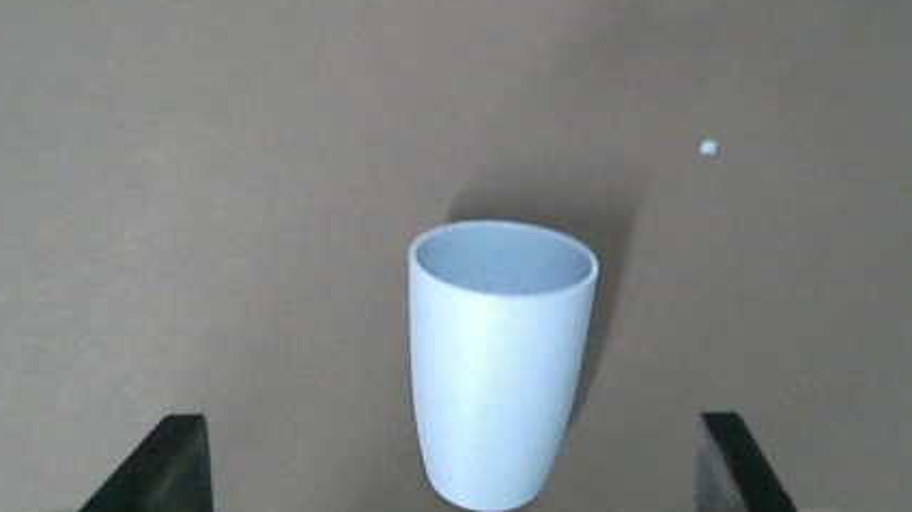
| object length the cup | 118 mm |
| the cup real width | 66 mm |
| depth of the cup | 319 mm |
